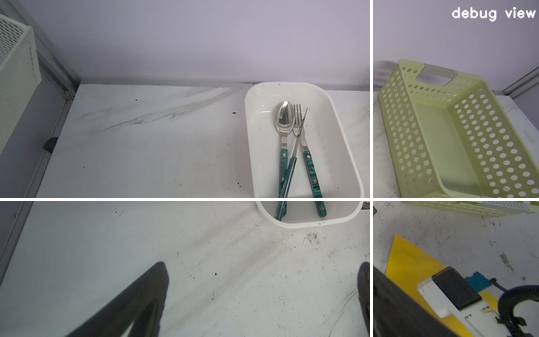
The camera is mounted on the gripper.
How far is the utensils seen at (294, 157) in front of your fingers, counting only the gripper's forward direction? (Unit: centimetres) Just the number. 24.8
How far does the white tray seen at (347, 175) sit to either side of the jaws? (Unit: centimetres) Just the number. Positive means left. -14.1
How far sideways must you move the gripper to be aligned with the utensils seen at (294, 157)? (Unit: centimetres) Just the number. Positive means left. -5.7
